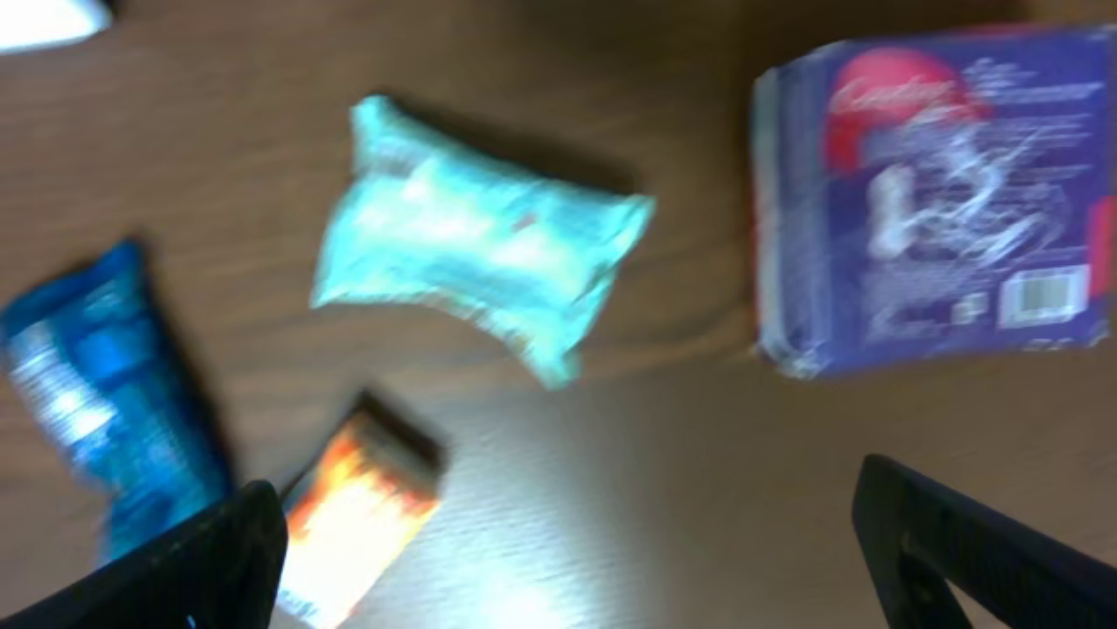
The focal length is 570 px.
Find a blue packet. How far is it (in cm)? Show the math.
Position in the image: (466, 236)
Edge pixels: (343, 199), (604, 299)
Size in the image = sqrt((604 - 343)^2 + (299 - 199)^2) = 280 px
True size: about 11.2 cm
Depth = focal length * true size / size in the image = 570 * 11.2 / 280 = 22.8 cm
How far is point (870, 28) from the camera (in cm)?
25.7
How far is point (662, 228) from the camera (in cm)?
26.0
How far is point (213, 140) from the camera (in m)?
0.24
